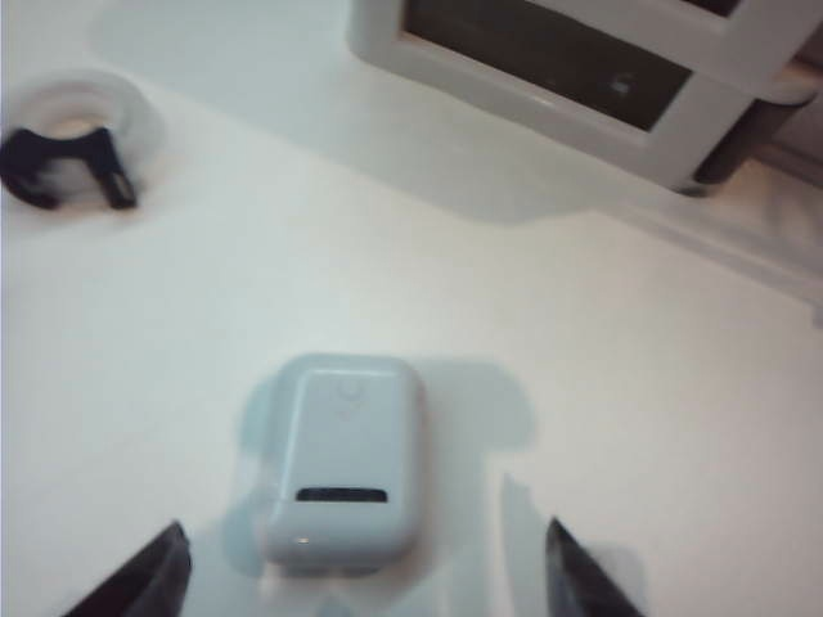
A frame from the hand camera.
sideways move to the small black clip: left by 10.9 cm
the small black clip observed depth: 17.4 cm
